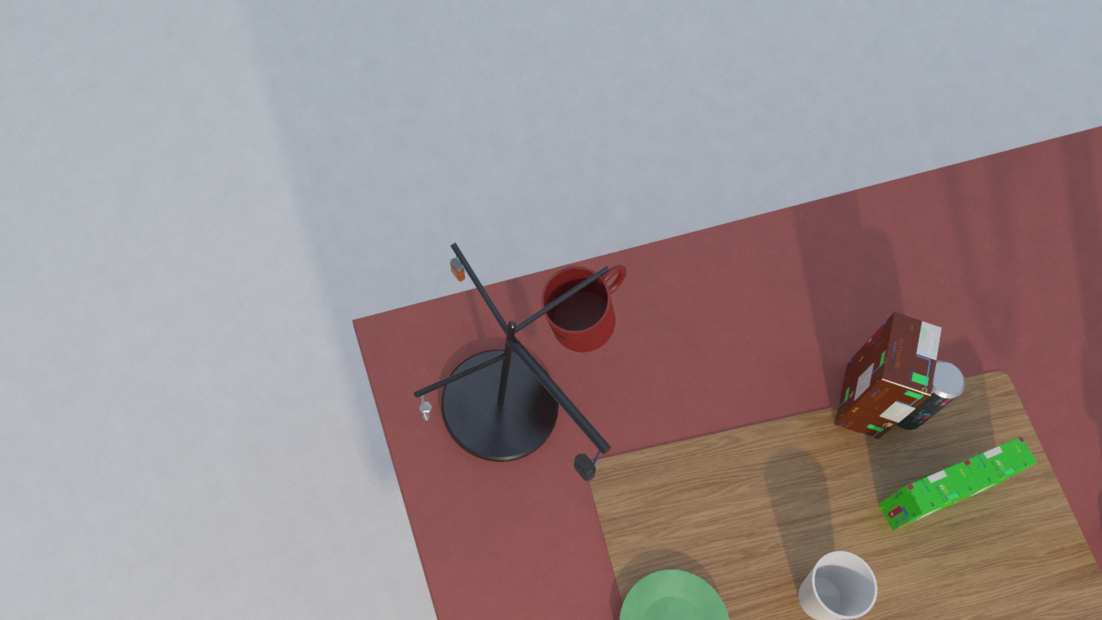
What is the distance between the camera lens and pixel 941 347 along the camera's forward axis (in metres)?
1.503

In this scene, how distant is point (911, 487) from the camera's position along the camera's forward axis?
1.300 meters

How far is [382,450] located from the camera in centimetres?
228.0

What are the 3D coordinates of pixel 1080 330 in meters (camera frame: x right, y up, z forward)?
(0.794, -0.031, 1.539)

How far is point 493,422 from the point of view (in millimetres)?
1372

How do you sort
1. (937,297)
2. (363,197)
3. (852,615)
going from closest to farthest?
1. (852,615)
2. (937,297)
3. (363,197)

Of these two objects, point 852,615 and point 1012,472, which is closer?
point 852,615

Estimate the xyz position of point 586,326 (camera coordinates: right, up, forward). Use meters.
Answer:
(0.046, -0.021, 1.327)

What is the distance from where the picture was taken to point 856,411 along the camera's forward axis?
1375mm

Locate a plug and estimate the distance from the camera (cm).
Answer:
[457,269], 119.1 cm

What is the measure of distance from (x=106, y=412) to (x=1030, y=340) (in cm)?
185.2

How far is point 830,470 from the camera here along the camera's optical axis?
1.401m

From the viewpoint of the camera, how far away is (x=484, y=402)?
54.45 inches

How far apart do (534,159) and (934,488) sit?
1576 millimetres

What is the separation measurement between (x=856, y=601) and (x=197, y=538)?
1432 millimetres

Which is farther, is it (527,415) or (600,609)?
(527,415)

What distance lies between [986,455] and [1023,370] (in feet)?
0.770

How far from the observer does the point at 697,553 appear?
1334 millimetres
